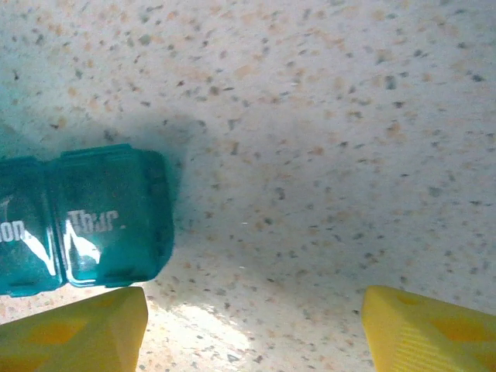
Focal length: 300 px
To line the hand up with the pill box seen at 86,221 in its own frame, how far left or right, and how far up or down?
It's 4.9 cm to the left and 2.5 cm up in the gripper's frame.
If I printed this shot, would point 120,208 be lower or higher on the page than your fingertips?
Point 120,208 is higher in the shot.
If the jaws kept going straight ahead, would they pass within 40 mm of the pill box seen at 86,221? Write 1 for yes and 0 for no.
0
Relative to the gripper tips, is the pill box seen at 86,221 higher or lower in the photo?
In the photo, the pill box seen at 86,221 appears higher than the gripper tips.
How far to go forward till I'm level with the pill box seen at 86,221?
Around 0.6 cm to go.
